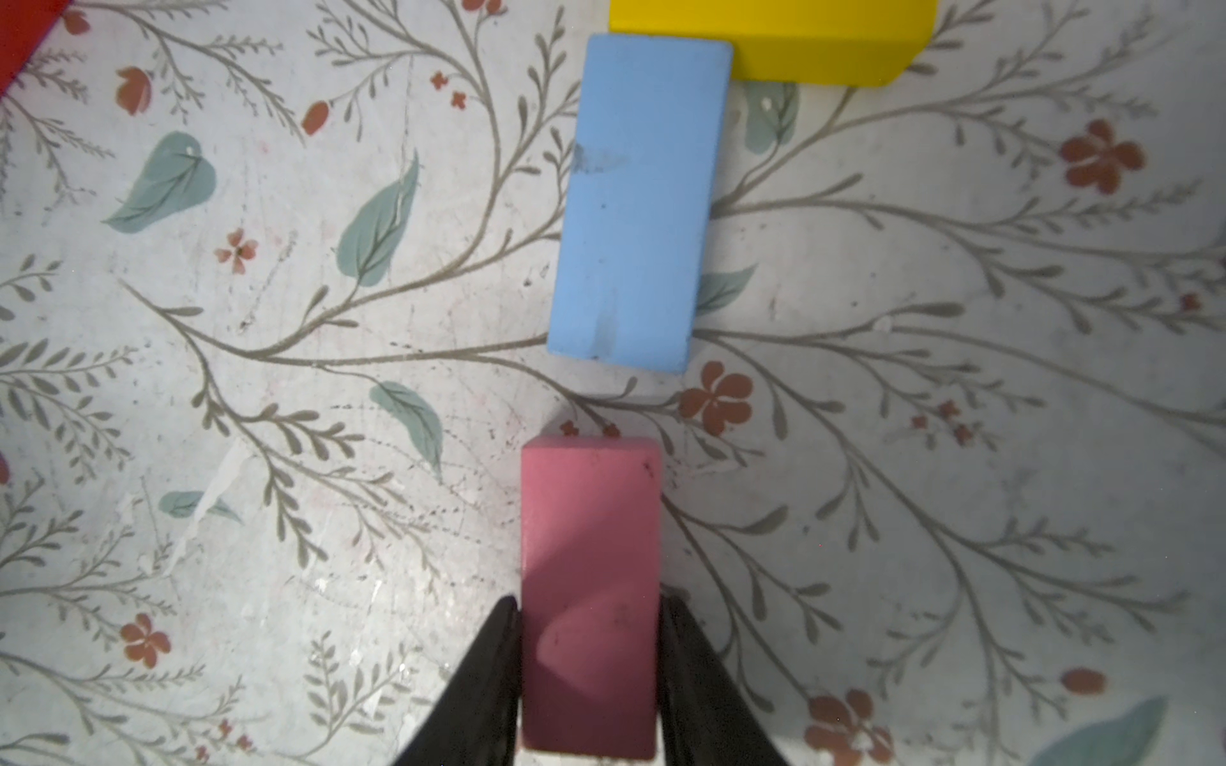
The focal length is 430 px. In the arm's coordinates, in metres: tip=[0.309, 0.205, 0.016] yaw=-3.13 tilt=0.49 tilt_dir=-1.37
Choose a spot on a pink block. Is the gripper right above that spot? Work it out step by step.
Pink block: pixel (591, 596)
Where the gripper would land: (597, 620)
Offset right in the picture ≈ 0.000 m
Offset up in the picture ≈ 0.009 m
Picture right, in the arm's axes = (cos(yaw), sin(yaw)) = (cos(-3.13), sin(-3.13)) = (-1.000, -0.012)
Picture up, in the arm's axes = (-sin(yaw), cos(yaw)) = (0.012, -1.000)
Move = offset right * picture right + offset up * picture up = 0.000 * (-1.000, -0.012) + 0.009 * (0.012, -1.000) = (0.000, -0.009) m
New position = tip + move = (0.309, 0.205) + (0.000, -0.009) = (0.309, 0.196) m
Distance to move = sqrt(0.000^2 + (-0.009)^2) = 0.009 m
Lined up (within 0.02 m)? 0.009 < 0.02, so yes
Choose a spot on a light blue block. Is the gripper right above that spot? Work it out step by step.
Light blue block: pixel (641, 199)
Where the gripper would land: (597, 620)
Offset right in the picture ≈ 0.010 m
Offset up in the picture ≈ 0.083 m
Picture right, in the arm's axes = (cos(yaw), sin(yaw)) = (cos(-3.13), sin(-3.13)) = (-1.000, -0.012)
Picture up, in the arm's axes = (-sin(yaw), cos(yaw)) = (0.012, -1.000)
Move = offset right * picture right + offset up * picture up = 0.010 * (-1.000, -0.012) + 0.083 * (0.012, -1.000) = (-0.009, -0.083) m
New position = tip + move = (0.309, 0.205) + (-0.009, -0.083) = (0.300, 0.122) m
Distance to move = sqrt((-0.009)^2 + (-0.083)^2) = 0.083 m
Lined up (within 0.02 m)? 0.083 >= 0.02, so no
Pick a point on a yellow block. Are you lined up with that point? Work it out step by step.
Yellow block: pixel (770, 40)
Where the gripper would land: (597, 620)
Offset right in the picture ≈ 0.035 m
Offset up in the picture ≈ 0.111 m
Picture right, in the arm's axes = (cos(yaw), sin(yaw)) = (cos(-3.13), sin(-3.13)) = (-1.000, -0.012)
Picture up, in the arm's axes = (-sin(yaw), cos(yaw)) = (0.012, -1.000)
Move = offset right * picture right + offset up * picture up = 0.035 * (-1.000, -0.012) + 0.111 * (0.012, -1.000) = (-0.034, -0.111) m
New position = tip + move = (0.309, 0.205) + (-0.034, -0.111) = (0.275, 0.094) m
Distance to move = sqrt((-0.034)^2 + (-0.111)^2) = 0.116 m
Lined up (within 0.02 m)? 0.116 >= 0.02, so no
